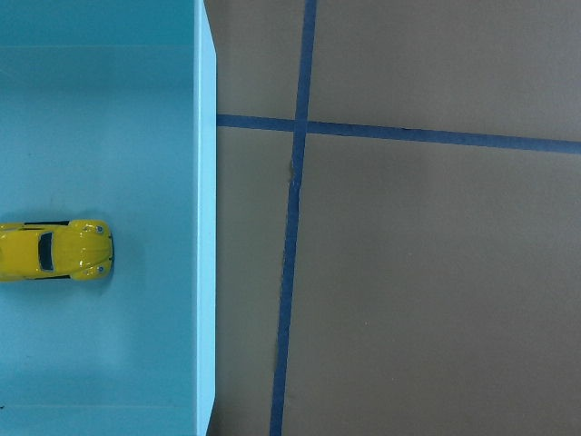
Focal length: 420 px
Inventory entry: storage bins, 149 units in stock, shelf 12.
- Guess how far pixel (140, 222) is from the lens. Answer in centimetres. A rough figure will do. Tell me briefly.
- 35 centimeters or so.
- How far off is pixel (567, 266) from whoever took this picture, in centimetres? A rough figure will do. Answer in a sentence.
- Pixel (567, 266) sits about 35 centimeters away.
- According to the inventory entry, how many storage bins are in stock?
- 149 units
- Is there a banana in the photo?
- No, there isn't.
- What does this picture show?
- A yellow toy car sits in a light blue bin beside a grey tiled surface with dark blue lines, seen from above.
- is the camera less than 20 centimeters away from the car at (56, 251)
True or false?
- false
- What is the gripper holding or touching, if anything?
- Nothing; no gripper is visible.
